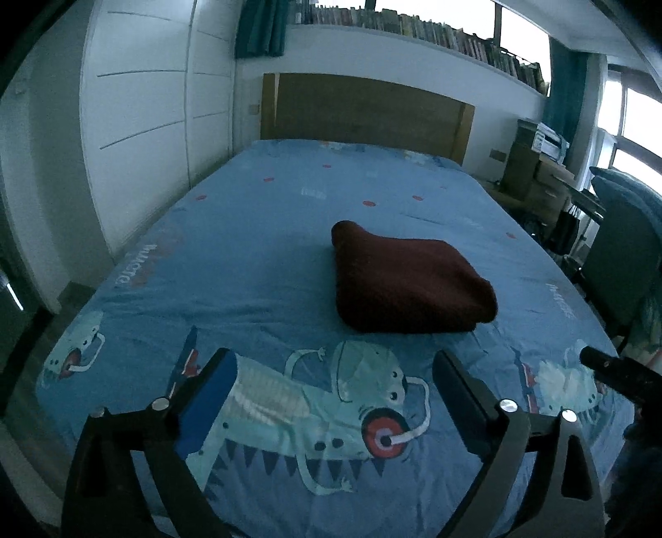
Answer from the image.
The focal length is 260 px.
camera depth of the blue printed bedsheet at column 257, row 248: 43.2 centimetres
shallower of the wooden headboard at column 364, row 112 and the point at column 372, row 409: The point at column 372, row 409
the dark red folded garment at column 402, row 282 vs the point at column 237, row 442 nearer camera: The point at column 237, row 442
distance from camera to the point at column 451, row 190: 93.7 centimetres
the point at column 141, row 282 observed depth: 33.5 centimetres
